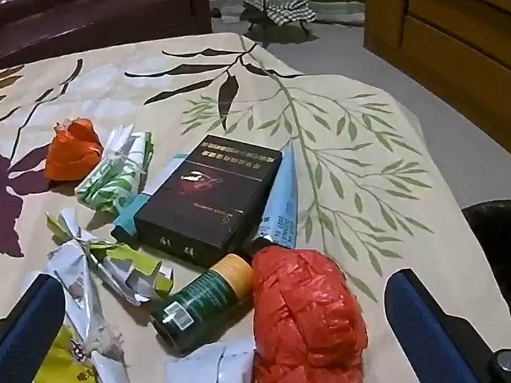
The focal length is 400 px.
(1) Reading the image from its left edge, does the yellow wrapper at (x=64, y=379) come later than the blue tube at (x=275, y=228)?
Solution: no
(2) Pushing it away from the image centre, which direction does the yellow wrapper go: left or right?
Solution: left
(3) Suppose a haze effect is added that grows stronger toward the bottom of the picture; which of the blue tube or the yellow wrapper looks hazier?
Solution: the yellow wrapper
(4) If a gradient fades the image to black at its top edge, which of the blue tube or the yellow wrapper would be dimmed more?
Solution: the blue tube
